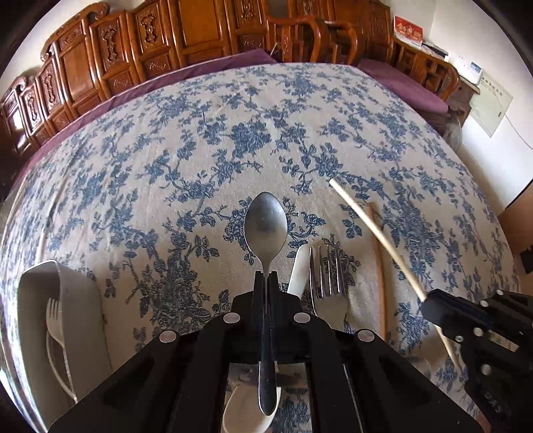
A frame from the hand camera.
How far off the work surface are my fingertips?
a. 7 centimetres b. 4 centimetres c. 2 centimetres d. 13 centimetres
c.
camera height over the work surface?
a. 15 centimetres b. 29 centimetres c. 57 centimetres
a.
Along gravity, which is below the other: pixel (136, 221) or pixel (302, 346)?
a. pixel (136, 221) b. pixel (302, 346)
a.
